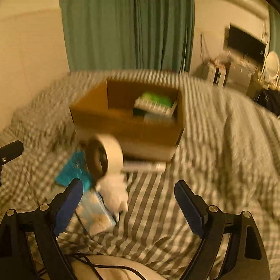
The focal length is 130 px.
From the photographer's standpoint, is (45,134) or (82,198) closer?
(82,198)

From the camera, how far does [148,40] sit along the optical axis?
1752mm

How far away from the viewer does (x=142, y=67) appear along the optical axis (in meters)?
2.105

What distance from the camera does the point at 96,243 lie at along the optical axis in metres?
0.169

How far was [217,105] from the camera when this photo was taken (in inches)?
17.48

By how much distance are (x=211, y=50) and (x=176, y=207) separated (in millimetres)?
2301

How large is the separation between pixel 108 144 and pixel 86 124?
76 millimetres

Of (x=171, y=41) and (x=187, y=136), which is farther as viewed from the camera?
(x=171, y=41)

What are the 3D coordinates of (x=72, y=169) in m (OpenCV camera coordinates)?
(-0.133, 0.057, 0.233)

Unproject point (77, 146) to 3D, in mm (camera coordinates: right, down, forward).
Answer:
(-154, 16, 303)

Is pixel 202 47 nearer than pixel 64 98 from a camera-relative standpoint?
No

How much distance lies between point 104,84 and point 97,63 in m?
0.931

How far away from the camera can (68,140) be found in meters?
0.323

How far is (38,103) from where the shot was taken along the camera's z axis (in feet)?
1.447

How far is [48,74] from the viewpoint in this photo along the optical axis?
52.9 centimetres

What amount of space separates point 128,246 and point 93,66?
126.1cm

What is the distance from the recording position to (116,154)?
8.19 inches
